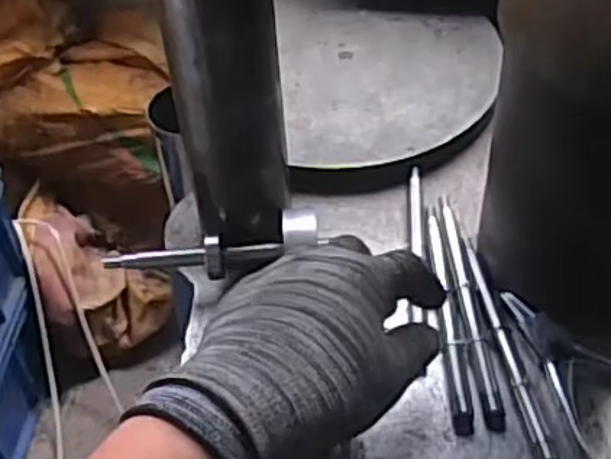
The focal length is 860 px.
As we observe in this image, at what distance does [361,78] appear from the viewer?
2.261 ft

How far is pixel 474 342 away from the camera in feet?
1.716

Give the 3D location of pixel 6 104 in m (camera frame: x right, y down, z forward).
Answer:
(-0.364, -0.152, 1.030)

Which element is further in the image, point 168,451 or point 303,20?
point 303,20

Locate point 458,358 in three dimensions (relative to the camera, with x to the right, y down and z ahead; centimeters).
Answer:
(9.1, 7.6, 51.8)

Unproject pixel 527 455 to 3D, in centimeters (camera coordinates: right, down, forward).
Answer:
(12.2, 12.4, 48.2)

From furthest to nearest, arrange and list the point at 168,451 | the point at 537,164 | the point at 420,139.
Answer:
the point at 420,139, the point at 537,164, the point at 168,451

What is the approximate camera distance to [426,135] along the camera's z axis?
0.631 meters

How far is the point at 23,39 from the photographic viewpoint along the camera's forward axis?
1.044 m

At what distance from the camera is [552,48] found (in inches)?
15.52

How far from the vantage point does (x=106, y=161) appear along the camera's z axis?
995 millimetres

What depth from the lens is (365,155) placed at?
0.627m

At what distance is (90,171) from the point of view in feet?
3.370

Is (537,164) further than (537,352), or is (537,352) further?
(537,352)

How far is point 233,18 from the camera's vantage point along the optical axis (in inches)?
17.75

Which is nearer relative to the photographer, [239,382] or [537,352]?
[239,382]

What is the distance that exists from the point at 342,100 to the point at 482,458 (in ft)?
0.986

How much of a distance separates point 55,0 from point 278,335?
81.9 cm

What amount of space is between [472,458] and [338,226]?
0.611 feet

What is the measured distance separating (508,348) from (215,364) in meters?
0.227

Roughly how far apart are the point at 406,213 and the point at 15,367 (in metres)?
0.555

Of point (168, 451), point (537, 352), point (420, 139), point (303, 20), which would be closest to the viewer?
point (168, 451)
